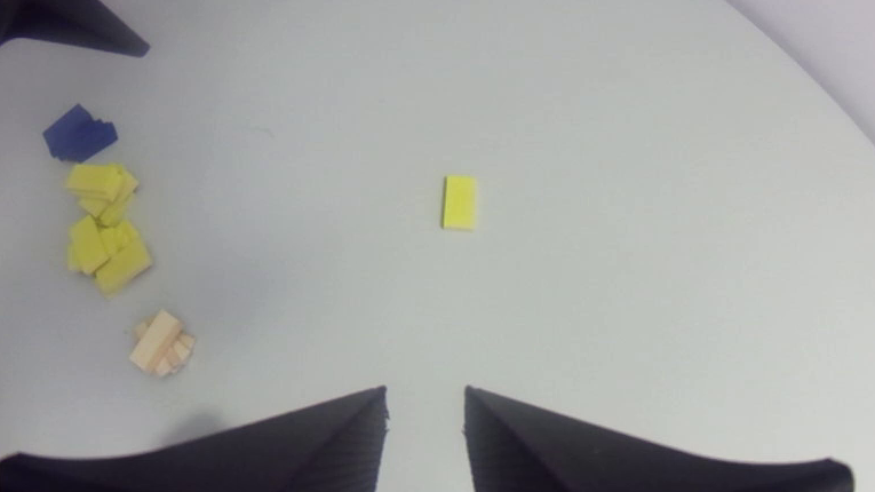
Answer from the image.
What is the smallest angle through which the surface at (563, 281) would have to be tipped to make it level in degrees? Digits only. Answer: 0
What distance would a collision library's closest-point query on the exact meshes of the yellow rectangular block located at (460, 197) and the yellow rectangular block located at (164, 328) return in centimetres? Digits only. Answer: 18.5
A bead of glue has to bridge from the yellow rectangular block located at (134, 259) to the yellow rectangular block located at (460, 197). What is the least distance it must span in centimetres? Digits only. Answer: 20.5
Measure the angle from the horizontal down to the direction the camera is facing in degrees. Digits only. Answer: 63
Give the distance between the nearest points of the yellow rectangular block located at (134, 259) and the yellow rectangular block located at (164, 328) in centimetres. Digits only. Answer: 4.0
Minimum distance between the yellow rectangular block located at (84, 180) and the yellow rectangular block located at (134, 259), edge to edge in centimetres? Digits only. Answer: 3.2
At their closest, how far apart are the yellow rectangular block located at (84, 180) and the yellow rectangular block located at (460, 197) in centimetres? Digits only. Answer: 23.1
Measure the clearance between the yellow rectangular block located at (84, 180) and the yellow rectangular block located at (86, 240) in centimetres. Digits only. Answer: 1.6
